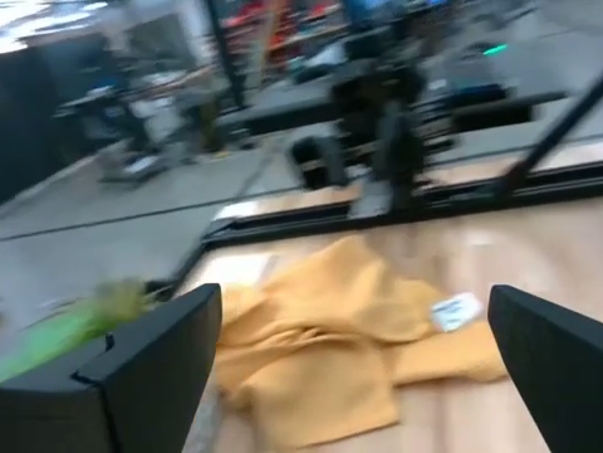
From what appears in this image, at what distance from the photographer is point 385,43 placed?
458mm

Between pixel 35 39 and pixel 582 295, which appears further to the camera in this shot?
pixel 35 39

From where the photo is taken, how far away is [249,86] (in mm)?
1075

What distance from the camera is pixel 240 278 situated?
0.631 meters

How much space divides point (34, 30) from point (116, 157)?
146.2 cm

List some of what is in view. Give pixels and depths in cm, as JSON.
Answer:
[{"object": "yellow cloth", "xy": [342, 320], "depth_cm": 42.3}]

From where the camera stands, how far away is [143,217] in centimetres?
344.6

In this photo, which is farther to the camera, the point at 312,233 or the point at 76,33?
the point at 76,33

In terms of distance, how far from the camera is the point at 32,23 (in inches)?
169.38

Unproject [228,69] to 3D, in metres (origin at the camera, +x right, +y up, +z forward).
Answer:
(-0.172, 0.368, 0.967)

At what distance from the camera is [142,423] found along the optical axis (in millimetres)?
70

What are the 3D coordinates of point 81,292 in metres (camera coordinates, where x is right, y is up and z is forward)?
(-1.375, -0.413, 2.587)

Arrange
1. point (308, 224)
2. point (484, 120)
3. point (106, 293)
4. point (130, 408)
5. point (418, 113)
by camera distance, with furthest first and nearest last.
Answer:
point (484, 120) > point (308, 224) > point (418, 113) > point (106, 293) > point (130, 408)

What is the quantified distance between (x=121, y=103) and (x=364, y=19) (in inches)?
169.66

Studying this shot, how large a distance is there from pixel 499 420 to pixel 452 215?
1.109 ft

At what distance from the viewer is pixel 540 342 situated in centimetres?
8.2

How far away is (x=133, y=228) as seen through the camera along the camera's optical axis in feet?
10.761

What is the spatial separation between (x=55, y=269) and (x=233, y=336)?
305.4 cm
